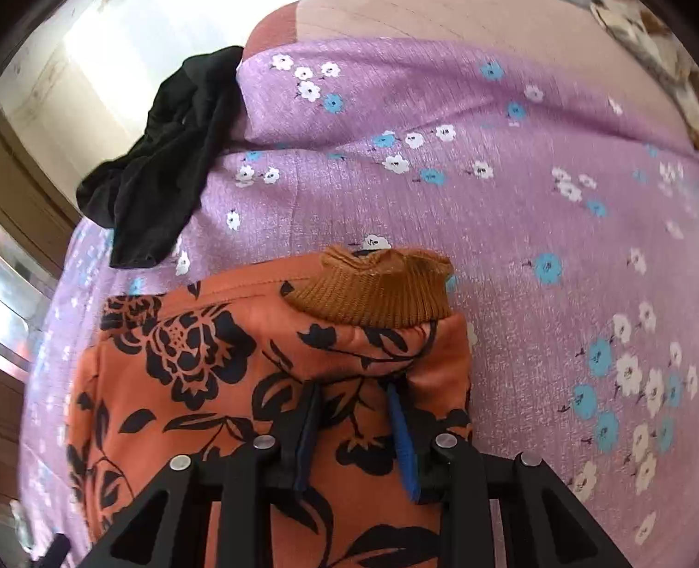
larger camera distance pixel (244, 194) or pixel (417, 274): Pixel (244, 194).
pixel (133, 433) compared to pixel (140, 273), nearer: Pixel (133, 433).
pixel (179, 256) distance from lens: 23.7 cm.
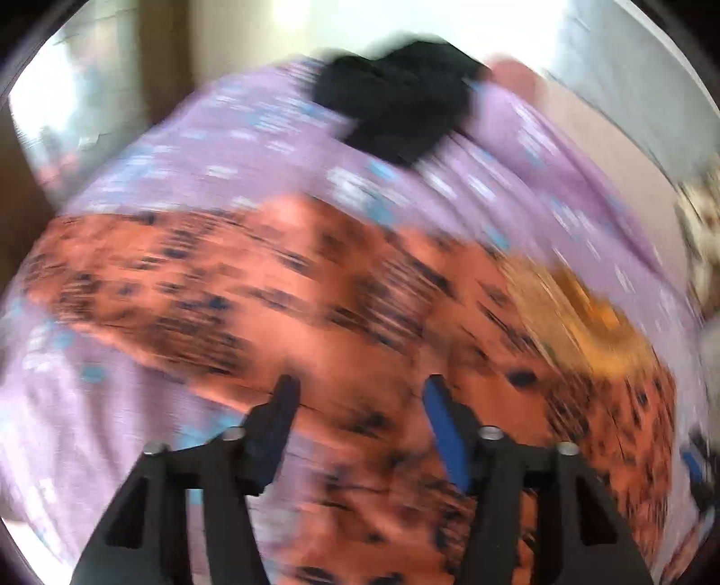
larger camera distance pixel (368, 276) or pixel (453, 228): Pixel (453, 228).
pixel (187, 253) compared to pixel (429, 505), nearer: Pixel (429, 505).
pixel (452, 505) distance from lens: 12.7 cm.
